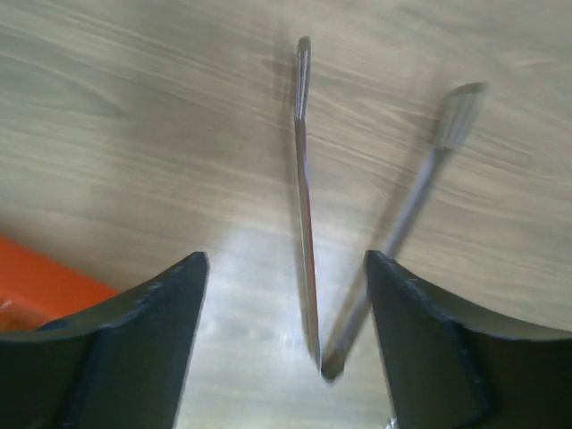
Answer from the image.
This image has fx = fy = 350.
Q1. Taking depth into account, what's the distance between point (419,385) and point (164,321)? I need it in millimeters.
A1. 73

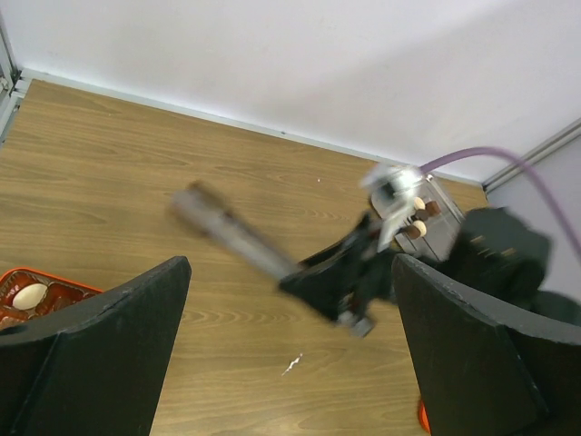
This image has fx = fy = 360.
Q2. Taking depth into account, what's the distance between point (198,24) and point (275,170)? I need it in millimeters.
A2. 298

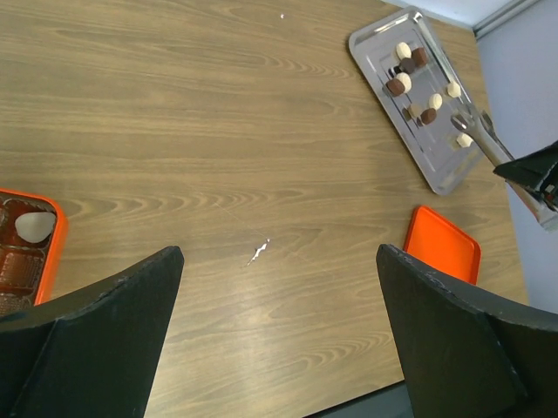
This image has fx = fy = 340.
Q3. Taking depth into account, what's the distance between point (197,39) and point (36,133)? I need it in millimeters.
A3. 245

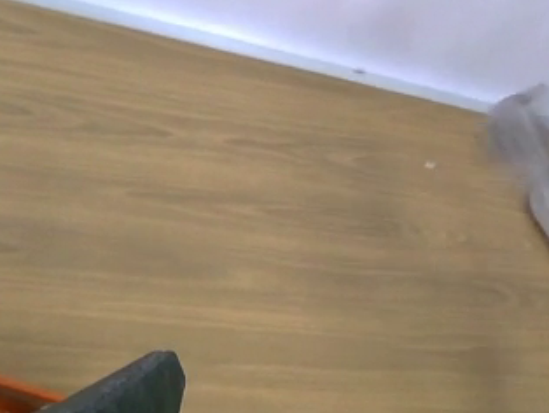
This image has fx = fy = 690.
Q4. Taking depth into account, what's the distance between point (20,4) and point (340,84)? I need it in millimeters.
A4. 325

